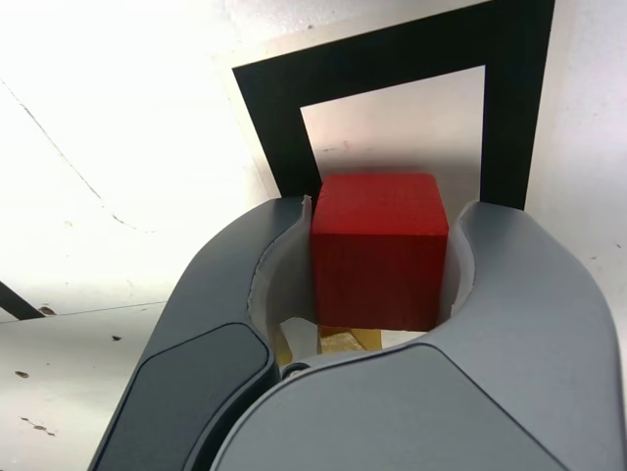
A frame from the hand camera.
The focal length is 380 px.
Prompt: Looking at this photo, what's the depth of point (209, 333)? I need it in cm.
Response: The camera is 7.5 centimeters from point (209, 333).

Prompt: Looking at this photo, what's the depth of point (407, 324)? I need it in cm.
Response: The camera is 11.8 centimeters from point (407, 324).

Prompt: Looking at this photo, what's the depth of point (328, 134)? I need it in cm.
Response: The camera is 14.0 centimeters from point (328, 134).

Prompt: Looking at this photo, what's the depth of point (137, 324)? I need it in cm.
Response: The camera is 23.2 centimeters from point (137, 324).

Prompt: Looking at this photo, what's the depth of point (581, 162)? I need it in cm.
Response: The camera is 14.3 centimeters from point (581, 162).

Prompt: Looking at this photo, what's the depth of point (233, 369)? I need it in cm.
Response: The camera is 6.8 centimeters from point (233, 369).

